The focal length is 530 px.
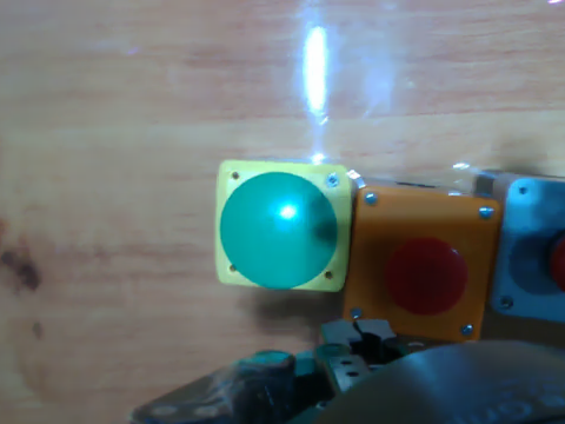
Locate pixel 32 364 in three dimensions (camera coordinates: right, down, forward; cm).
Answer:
(-17.8, 10.8, 37.3)

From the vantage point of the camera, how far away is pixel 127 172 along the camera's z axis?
349mm

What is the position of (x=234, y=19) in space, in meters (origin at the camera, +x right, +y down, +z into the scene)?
(-0.030, -0.119, 0.330)

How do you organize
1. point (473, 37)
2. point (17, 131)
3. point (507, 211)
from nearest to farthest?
point (507, 211) < point (473, 37) < point (17, 131)

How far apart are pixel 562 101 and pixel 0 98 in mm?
353

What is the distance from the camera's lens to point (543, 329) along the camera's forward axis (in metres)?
0.303

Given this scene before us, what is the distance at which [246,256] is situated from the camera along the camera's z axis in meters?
0.259

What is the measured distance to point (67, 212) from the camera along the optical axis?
0.355 meters

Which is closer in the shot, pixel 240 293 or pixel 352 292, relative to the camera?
pixel 352 292

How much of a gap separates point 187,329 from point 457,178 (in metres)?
0.202

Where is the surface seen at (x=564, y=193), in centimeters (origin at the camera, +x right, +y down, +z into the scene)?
(12.8, -0.8, 24.7)

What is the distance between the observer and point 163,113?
1.121 ft

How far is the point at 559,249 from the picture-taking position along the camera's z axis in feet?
0.789

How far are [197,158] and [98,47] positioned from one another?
3.69 inches

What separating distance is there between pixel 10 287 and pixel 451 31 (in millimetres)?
334

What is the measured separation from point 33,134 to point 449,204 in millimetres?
265

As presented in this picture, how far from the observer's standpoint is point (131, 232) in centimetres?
35.5

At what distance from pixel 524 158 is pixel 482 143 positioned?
0.027 meters

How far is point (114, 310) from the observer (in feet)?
1.193

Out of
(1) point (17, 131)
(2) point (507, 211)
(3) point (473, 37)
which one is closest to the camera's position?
(2) point (507, 211)

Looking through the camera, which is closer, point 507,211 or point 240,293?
point 507,211

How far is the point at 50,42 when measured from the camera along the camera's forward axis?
340 mm
